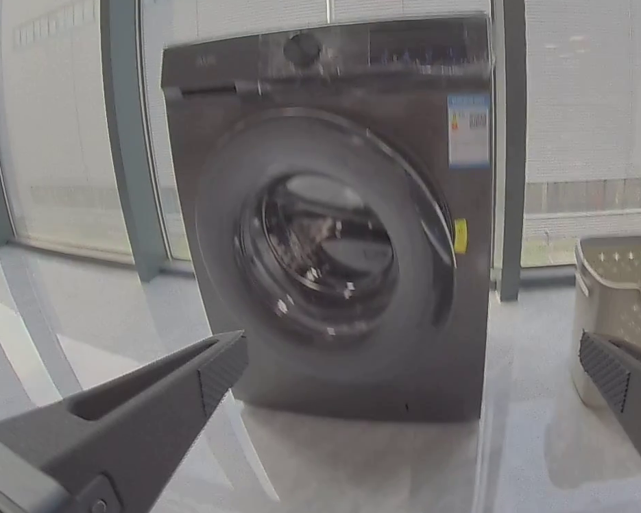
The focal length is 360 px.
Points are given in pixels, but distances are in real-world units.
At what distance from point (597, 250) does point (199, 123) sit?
927 millimetres

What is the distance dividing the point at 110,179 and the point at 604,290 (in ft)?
6.187

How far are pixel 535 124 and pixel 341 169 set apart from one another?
776 mm

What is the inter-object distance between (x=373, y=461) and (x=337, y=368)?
0.213 metres

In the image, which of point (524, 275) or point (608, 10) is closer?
point (608, 10)

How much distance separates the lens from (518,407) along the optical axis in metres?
0.756

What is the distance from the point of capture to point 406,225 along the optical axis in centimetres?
58.3

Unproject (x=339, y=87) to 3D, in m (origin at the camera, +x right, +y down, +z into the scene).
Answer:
(0.021, -0.253, 0.501)

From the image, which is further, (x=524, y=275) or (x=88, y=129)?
(x=88, y=129)

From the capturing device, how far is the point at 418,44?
437mm

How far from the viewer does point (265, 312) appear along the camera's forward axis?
754mm

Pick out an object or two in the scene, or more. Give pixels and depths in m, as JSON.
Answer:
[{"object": "machine", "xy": [335, 220], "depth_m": 0.649}]

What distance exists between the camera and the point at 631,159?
34.65 inches

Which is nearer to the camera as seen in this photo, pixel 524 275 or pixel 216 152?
pixel 216 152

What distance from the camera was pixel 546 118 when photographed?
0.913 m

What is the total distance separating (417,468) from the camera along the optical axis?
2.271 feet

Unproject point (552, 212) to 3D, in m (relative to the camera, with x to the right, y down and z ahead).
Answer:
(0.779, -0.117, 1.049)

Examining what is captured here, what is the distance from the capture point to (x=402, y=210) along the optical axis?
0.574 m
